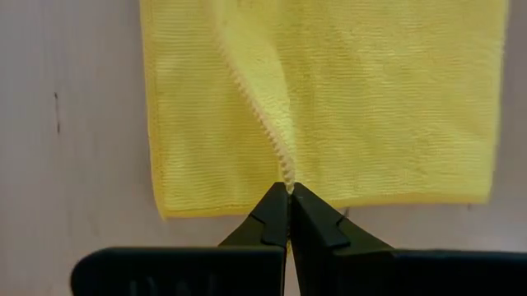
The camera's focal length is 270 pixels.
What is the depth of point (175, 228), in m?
0.153
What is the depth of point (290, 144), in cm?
14.0
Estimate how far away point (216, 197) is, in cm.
14.0
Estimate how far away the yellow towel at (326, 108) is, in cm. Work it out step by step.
Real span ≈ 19.4 cm
Edges: (148, 108), (498, 108)
Span in pixels = 498 − 148 = 350 px
Depth = focal length × real span / span in pixels = 270 × 19.4 / 350 = 15.0 cm
